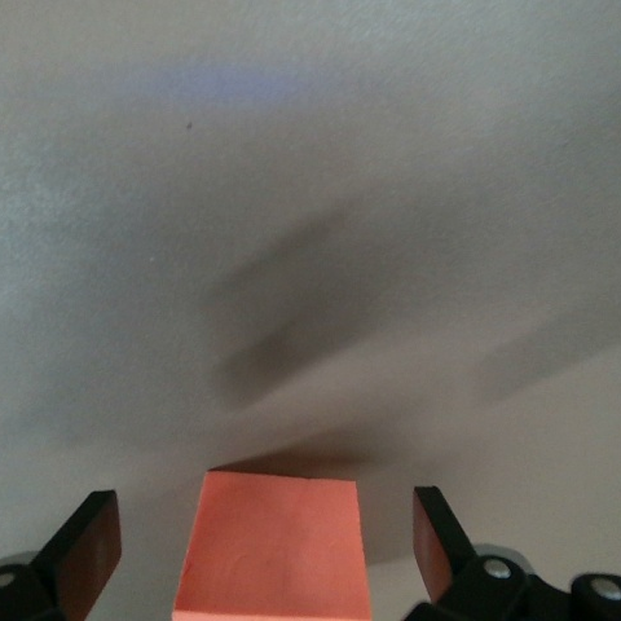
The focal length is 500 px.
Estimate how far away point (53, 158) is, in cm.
15.0
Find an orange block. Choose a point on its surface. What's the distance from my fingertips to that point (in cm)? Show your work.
Where the fingertips would meet: at (267, 494), depth ≈ 16.4 cm
Orange block: at (276, 549), depth ≈ 17.5 cm
Forward = object depth − fingertip depth = 17.5 − 16.4 = 1.1 cm
Right of the fingertips ≈ 0.2 cm
Down from the fingertips ≈ 2.3 cm
Straight-line distance = √(forward² + right² + down²) = √(1.1² + 0.2² + 2.3²) = 2.6 cm
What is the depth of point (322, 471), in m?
0.206
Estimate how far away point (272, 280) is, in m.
0.168
